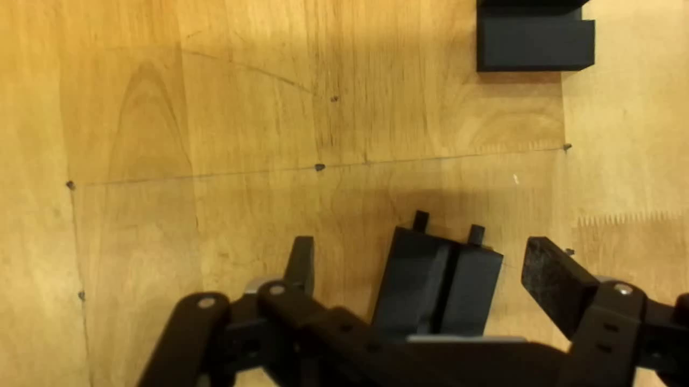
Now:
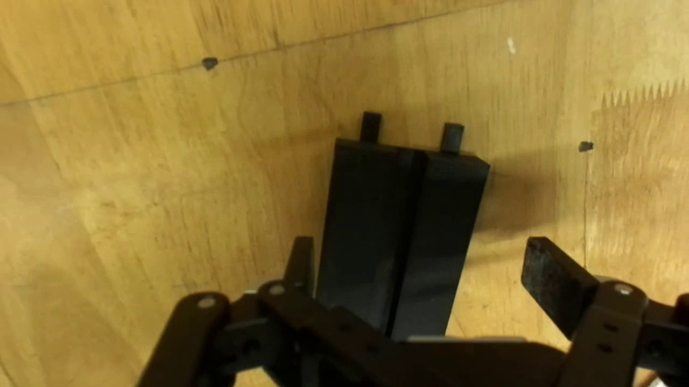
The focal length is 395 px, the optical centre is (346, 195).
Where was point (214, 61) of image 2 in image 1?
[322, 166]
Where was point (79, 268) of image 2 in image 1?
hidden
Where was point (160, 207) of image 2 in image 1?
[261, 262]
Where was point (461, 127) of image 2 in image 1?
[482, 228]
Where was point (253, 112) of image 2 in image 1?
[342, 201]
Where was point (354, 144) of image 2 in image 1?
[408, 230]
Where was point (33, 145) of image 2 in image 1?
[185, 207]
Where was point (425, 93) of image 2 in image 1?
[459, 203]
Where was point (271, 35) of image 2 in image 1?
[362, 155]
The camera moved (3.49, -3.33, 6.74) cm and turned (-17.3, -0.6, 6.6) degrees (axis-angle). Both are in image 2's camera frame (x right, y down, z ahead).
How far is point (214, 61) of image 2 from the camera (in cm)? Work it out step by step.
Match in image 1: (322, 166)
Lens distortion: small
Without the rotation = (322, 166) rotated by (17.3, 0.6, -6.6) degrees = (314, 43)
Parallax in x = 314 - 214 = 100 px
Pixels from centre = 314 - 346 = -32 px
Depth = (focal length × move right - pixels from centre × move ahead) / parallax = (395 × 3.49 - (-32) × 6.74) / 100 = (1378.55 - (-215.68)) / 100 = 1594.23 / 100 = 15.9 cm
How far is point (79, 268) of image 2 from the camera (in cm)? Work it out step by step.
Match in image 1: hidden, so can't triangulate
Depth by eye ≈ 18.9 cm
